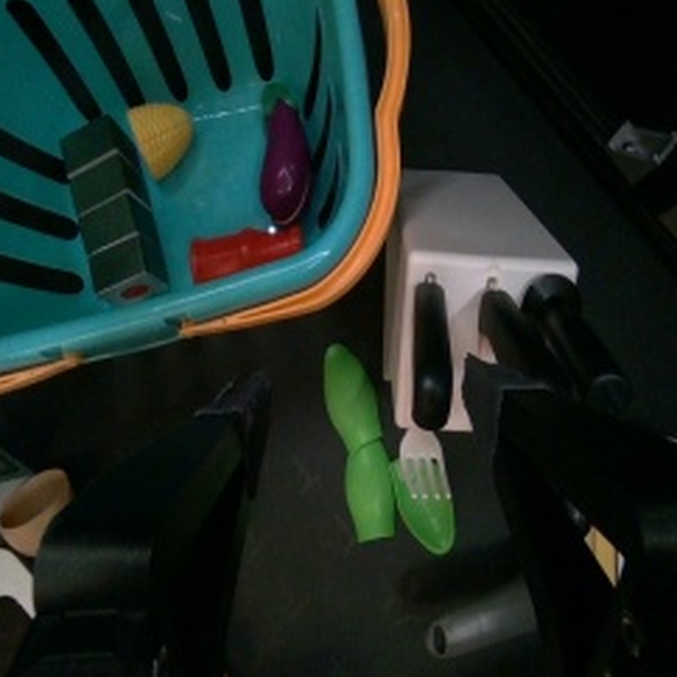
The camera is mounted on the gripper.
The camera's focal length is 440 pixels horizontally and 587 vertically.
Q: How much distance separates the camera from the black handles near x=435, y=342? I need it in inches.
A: 6.1 in.
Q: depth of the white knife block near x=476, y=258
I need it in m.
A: 0.181 m.
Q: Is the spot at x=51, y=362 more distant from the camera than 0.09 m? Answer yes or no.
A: Yes.
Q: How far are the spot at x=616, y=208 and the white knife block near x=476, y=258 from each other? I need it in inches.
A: 8.2 in.
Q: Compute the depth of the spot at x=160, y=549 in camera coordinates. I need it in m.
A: 0.074 m.
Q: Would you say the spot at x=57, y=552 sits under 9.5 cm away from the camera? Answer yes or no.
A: Yes.
